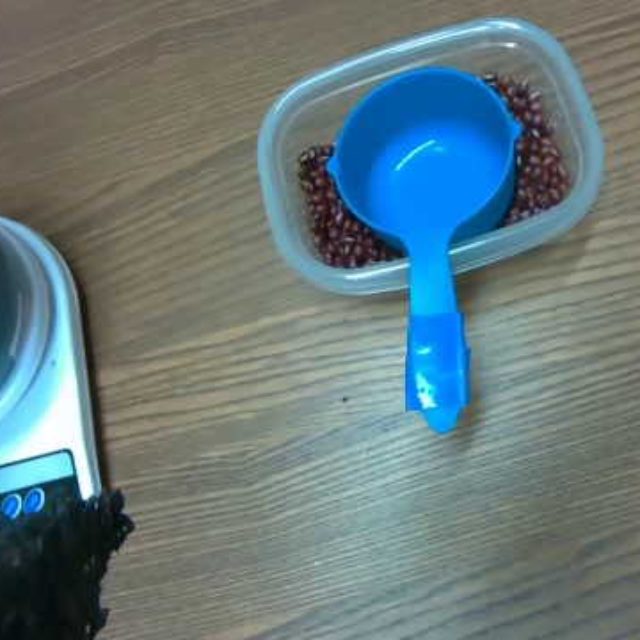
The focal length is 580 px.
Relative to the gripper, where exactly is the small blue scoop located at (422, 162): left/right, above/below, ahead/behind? 0.013 m right, 0.017 m up and 0.249 m forward to get there.
